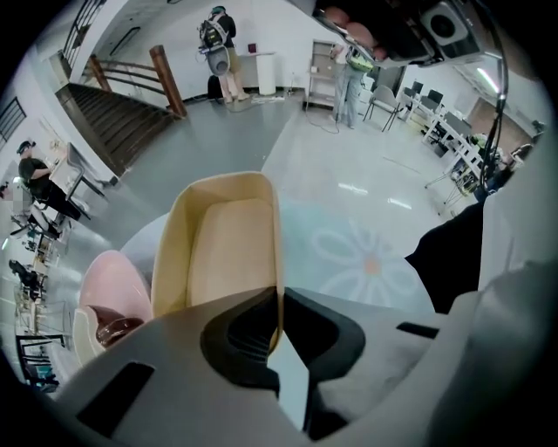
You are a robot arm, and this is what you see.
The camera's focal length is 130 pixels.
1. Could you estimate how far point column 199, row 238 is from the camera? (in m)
0.151 metres.
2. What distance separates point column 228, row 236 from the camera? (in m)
0.147 metres.
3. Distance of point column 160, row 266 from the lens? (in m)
0.116 metres.
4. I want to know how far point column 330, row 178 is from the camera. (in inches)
47.0 inches.
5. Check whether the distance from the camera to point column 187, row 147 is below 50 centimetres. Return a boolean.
False
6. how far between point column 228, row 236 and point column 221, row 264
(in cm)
3.4 centimetres.
